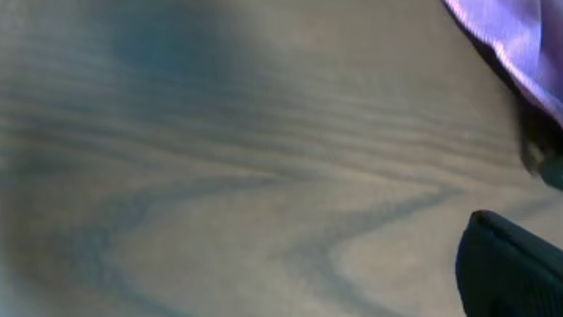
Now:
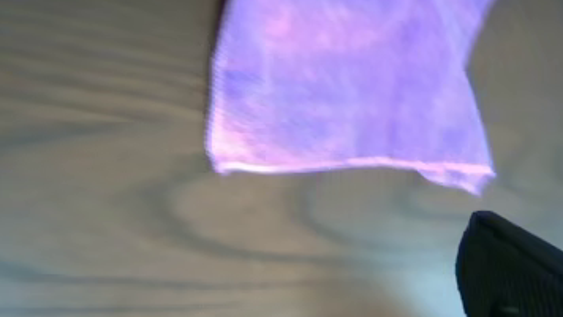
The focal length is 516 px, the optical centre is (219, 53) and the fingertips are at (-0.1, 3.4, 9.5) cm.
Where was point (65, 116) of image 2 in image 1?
[217, 171]
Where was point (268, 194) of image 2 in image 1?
[433, 257]
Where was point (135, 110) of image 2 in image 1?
[289, 166]
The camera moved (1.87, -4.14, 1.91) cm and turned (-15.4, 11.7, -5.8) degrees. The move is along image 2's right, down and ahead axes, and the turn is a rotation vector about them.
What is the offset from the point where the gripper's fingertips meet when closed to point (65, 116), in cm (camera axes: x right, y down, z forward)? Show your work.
Match in image 1: (217, 171)
Lens distortion: small
With the camera's turn undone = (217, 171) rotated by (15.4, -11.7, 5.8) degrees = (106, 25)
Shift in y = 25 - 116 = -91 px
Pixels from centre = 25 - 53 = -28 px
Depth = (focal length * move down - pixels from centre * move ahead) / shift = (516 * (-4.14) - (-28) * 1.91) / (-91) = (-2136.24 - (-53.48)) / (-91) = -2082.76 / (-91) = 22.9 cm
Right of the camera = (x - centre x) * depth / focal length = (65 - 219) * 22.9 / 516 = -6.8 cm
Down from the camera = (y - centre y) * depth / focal length = (116 - 53) * 22.9 / 516 = 2.8 cm
Offset = (right, down, depth) - fingertips = (-6.8, 2.8, 22.9) - (-0.1, 3.4, 9.5) = (-6.7, -0.6, 13.4) cm
Would closing now pinch that exact spot? no
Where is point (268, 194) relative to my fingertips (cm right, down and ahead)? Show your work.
Match in image 1: (433, 257)
Lens distortion: small
With the camera's turn undone = (433, 257) rotated by (15.4, -11.7, 5.8) degrees = (295, 115)
Shift in y = 115 - 194 = -79 px
Pixels from centre = 115 - 53 = 62 px
Depth = (focal length * move down - pixels from centre * move ahead) / shift = (516 * (-4.14) - 62 * 1.91) / (-79) = (-2136.24 - 118.42) / (-79) = -2254.66 / (-79) = 28.5 cm
Right of the camera = (x - centre x) * depth / focal length = (268 - 219) * 28.5 / 516 = 2.7 cm
Down from the camera = (y - centre y) * depth / focal length = (194 - 53) * 28.5 / 516 = 7.8 cm
Offset = (right, down, depth) - fingertips = (2.7, 7.8, 28.5) - (-0.1, 3.4, 9.5) = (2.8, 4.4, 19.0) cm
Would closing now pinch that exact spot? no
